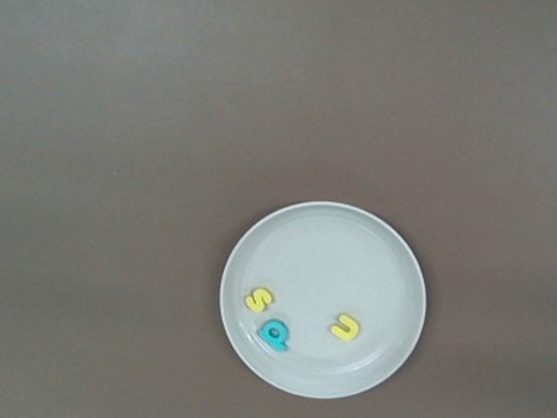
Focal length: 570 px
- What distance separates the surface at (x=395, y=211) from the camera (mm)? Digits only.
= 537
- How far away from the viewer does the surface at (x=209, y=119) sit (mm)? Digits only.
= 556
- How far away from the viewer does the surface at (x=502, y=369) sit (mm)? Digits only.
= 539
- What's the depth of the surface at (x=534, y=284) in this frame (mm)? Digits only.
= 523
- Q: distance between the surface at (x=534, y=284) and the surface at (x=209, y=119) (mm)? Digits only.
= 351
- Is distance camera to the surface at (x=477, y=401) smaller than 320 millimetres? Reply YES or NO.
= NO.
